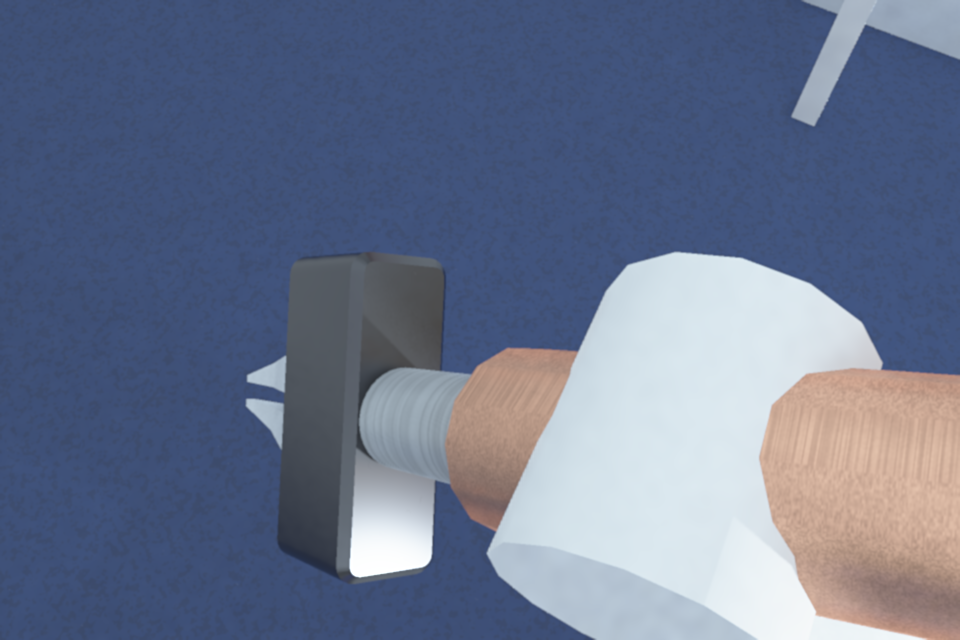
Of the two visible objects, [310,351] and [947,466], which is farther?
[310,351]

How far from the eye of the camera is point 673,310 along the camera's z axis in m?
0.23

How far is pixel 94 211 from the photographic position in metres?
1.83

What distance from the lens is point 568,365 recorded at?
10.35 inches

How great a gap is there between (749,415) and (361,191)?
5.592ft

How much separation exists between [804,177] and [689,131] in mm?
261

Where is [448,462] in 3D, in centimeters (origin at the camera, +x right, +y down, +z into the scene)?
(-1.0, 4.5, 28.1)

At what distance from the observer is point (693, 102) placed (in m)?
1.99

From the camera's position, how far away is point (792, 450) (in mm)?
204

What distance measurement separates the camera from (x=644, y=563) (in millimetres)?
194

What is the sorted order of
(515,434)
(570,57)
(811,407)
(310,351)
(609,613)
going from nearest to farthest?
(811,407) < (609,613) < (515,434) < (310,351) < (570,57)

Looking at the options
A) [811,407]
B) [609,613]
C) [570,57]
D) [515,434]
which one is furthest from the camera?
[570,57]

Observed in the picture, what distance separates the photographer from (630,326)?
9.28 inches

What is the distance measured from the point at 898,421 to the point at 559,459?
0.08 m

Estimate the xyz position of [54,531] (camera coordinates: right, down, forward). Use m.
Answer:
(-0.720, 0.358, 1.513)

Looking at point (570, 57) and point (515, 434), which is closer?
point (515, 434)

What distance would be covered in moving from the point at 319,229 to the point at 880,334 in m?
1.12

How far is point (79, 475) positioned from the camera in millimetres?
1561

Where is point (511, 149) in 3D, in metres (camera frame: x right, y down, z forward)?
(0.068, -0.366, 1.918)

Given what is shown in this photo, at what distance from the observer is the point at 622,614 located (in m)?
0.23

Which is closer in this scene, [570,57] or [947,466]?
[947,466]

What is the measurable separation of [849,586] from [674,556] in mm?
40

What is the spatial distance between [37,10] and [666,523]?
2333mm
